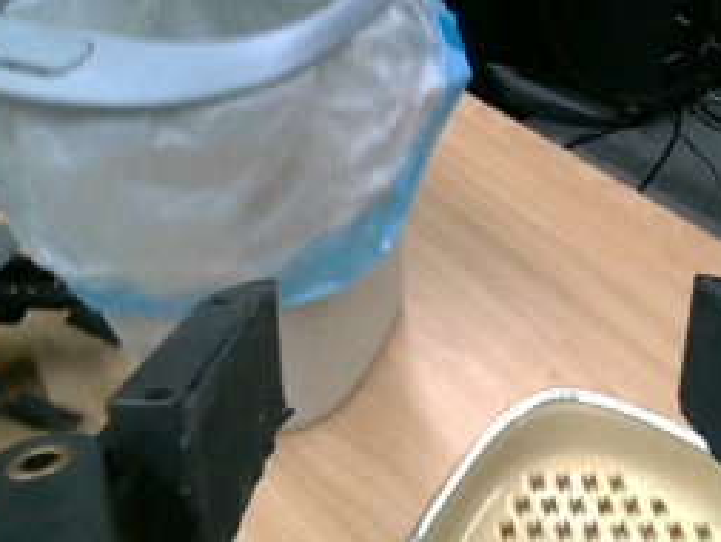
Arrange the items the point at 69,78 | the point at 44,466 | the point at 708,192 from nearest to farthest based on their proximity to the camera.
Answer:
the point at 44,466 → the point at 69,78 → the point at 708,192

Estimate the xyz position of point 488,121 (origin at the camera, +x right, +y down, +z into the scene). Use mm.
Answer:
(136, -158, 641)

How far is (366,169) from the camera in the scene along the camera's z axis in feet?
0.899

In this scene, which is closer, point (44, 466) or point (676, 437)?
point (44, 466)

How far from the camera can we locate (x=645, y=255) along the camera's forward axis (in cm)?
48.5

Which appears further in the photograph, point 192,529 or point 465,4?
point 465,4

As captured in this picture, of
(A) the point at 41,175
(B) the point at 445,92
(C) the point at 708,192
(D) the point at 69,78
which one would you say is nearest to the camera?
(D) the point at 69,78

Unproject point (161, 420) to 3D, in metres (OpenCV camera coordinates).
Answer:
(-0.021, 0.016, 0.068)

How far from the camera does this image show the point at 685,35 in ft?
5.406

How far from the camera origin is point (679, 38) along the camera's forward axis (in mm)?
1636

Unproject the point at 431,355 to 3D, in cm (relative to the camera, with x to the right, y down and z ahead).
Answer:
(5.1, 5.9, 43.5)

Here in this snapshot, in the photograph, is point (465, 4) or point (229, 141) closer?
point (229, 141)

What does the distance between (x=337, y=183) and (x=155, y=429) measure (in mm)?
211

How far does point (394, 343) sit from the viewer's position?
0.445 m

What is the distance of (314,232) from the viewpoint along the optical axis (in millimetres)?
283

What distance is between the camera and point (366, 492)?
369 mm

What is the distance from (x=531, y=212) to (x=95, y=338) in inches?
14.26

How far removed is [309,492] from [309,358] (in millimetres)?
84

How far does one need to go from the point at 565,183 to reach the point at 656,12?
1222 mm

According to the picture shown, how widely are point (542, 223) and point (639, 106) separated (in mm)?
1412

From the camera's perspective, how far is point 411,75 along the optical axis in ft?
0.905

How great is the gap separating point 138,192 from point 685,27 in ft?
5.957

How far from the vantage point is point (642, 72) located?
1.594m
